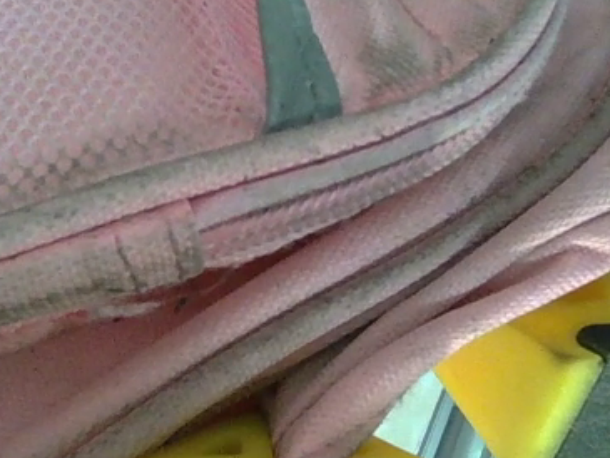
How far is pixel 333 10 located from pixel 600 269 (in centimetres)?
4.6

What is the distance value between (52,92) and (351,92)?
0.035 m

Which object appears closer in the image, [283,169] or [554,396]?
[283,169]

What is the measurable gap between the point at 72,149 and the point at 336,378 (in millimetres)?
42

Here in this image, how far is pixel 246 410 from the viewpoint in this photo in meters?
0.086

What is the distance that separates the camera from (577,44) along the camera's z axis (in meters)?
0.089

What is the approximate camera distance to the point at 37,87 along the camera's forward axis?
0.074 m

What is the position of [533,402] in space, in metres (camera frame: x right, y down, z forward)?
(0.034, 0.026, 0.101)

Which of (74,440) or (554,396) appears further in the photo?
(554,396)

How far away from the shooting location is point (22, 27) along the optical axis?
2.99 inches

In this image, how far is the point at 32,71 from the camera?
0.243 ft

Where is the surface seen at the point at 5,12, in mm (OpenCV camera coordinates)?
(-36, -26, 76)

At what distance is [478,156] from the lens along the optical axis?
84mm

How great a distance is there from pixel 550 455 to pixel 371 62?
2.68 inches

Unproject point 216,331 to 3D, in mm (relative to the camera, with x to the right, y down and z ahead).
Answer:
(-10, 12, 77)

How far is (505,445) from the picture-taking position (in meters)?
0.111

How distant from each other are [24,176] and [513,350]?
74mm

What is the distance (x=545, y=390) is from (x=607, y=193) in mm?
33

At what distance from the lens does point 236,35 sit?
84 mm

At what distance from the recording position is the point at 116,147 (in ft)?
0.242
